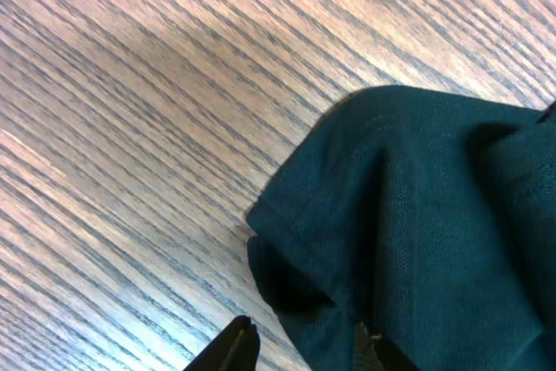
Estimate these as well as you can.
is the dark cloth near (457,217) on the gripper's right side
Options: No | Yes
Yes
How big a vertical shift, in the gripper's frame, aims the gripper at the dark cloth?
up: 0.01 m
Along the approach axis only, how far from the fingertips to the dark cloth?
Options: 0.10 m | 0.02 m | 0.01 m | 0.05 m
0.05 m
